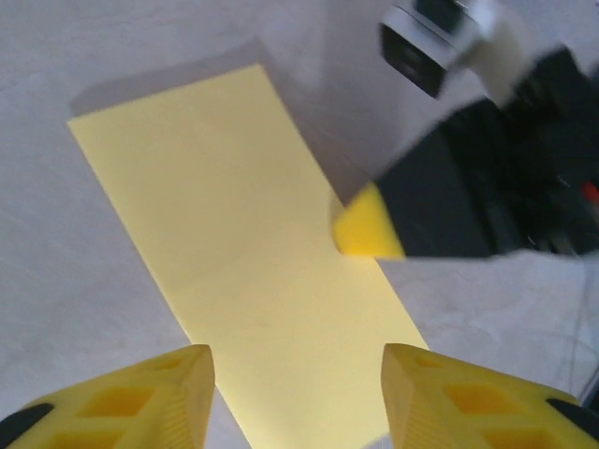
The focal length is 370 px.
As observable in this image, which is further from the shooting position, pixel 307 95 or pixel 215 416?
pixel 307 95

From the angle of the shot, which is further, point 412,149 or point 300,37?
point 300,37

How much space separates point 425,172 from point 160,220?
0.11 metres

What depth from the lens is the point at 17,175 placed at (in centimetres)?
13.5

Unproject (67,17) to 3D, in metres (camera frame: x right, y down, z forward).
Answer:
(-0.093, -0.086, 0.150)

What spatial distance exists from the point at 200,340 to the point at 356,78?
0.17 metres

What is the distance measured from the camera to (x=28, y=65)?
0.461 ft

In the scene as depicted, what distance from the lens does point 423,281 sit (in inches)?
9.21

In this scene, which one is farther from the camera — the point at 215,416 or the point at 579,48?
the point at 579,48

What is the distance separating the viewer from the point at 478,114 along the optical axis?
0.15 metres

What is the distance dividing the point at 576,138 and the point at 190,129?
0.15 metres

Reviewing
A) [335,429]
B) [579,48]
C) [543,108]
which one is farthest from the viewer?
[579,48]

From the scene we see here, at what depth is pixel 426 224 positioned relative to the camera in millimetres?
150

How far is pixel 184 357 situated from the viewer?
0.269 feet

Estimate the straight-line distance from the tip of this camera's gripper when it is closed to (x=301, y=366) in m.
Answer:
0.10

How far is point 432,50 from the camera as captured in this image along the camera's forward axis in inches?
6.06

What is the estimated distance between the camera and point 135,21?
0.535 feet

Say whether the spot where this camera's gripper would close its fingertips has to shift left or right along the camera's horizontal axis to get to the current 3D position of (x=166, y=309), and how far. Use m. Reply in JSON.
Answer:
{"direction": "left", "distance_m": 0.055}

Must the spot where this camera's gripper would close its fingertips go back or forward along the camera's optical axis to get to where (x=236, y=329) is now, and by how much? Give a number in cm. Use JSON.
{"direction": "forward", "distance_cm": 7.7}

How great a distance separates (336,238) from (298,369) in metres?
0.07

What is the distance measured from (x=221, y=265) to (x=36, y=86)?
102 millimetres

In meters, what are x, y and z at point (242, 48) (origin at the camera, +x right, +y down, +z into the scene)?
(-0.027, -0.092, 0.189)

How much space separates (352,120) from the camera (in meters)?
0.22

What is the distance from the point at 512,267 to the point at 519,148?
0.610 feet

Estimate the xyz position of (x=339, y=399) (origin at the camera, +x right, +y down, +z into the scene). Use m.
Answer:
(0.024, 0.092, 0.193)

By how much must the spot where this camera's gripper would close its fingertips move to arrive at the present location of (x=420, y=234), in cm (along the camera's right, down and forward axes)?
(5.1, -3.2, 5.8)

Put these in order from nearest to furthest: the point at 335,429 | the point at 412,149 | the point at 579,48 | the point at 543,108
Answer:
the point at 543,108 → the point at 412,149 → the point at 335,429 → the point at 579,48
